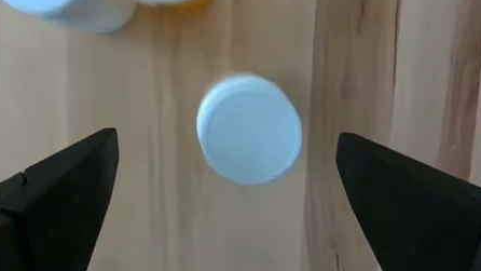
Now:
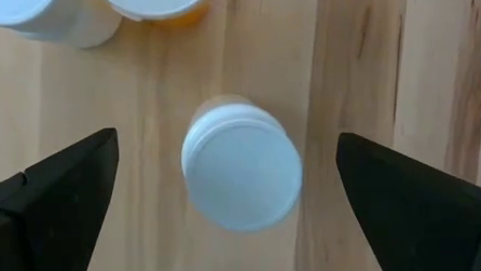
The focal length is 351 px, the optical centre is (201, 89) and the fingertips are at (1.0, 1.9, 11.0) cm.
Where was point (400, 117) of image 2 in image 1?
[399, 83]
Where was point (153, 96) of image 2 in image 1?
[168, 73]
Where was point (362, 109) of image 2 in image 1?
[363, 76]
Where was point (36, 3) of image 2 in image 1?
out of view
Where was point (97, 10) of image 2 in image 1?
out of view
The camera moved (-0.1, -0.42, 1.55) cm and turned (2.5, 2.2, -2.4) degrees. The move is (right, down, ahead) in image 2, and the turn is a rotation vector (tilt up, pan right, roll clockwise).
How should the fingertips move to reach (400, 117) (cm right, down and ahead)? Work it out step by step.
In image 1: (399, 83)
Lens distortion: small
Corrected for the turn = (399, 83) rotated by (-2.5, -2.2, 2.4) degrees = (381, 106)
Disparity in x = 381 − 400 = -19 px
Pixels from centre = 381 − 201 = 180 px
Depth = (focal length × move right − pixels from centre × move ahead) / disparity = (351 × (-0.1) − 180 × 1.55) / (-19) = (-35.1 − 279) / (-19) = -314.1 / (-19) = 16.5 cm
Right of the camera = (x − centre x) × depth / focal length = (400 − 201) × 16.5 / 351 = 9.4 cm
Down from the camera = (y − centre y) × depth / focal length = (117 − 89) × 16.5 / 351 = 1.3 cm
Offset = (right, down, depth) − fingertips = (9.4, 1.3, 16.5) − (1.0, 1.9, 11.0) = (8.4, -0.6, 5.5) cm
Would closing now pinch that exact spot? no
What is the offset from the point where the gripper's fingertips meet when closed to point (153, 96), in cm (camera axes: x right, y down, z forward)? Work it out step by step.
In image 1: (168, 73)
Lens distortion: small
Corrected for the turn = (168, 73) rotated by (-2.5, -2.2, 2.4) degrees = (155, 87)
Disparity in y = 87 − 96 = -9 px, too small to triangulate
Depth by eye ≈ 17.5 cm
Right of the camera = (x − centre x) × depth / focal length = (153 − 201) × 17.5 / 351 = -2.4 cm
Down from the camera = (y − centre y) × depth / focal length = (96 − 89) × 17.5 / 351 = 0.3 cm
Offset = (right, down, depth) − fingertips = (-2.4, 0.3, 17.5) − (1.0, 1.9, 11.0) = (-3.4, -1.6, 6.5) cm
Would closing now pinch that exact spot? no
